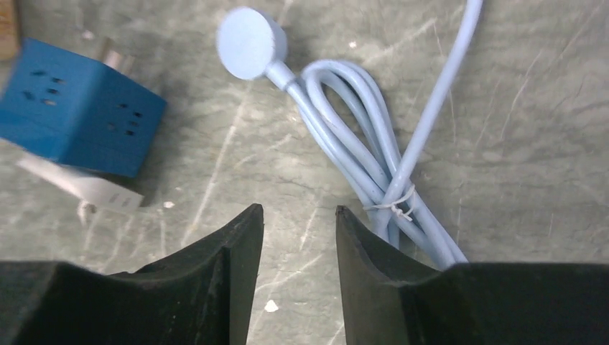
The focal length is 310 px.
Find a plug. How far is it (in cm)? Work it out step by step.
Pixel: (250, 37)
Edges: (216, 35), (287, 54)
Span in pixels = sqrt((287 - 216)^2 + (54 - 35)^2) = 73 px
Physical span ≈ 4.0 cm
Depth = focal length * physical span / span in pixels = 310 * 4.0 / 73 = 17.0 cm
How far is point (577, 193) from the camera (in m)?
0.163
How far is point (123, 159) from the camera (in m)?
0.199
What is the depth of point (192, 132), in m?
0.220
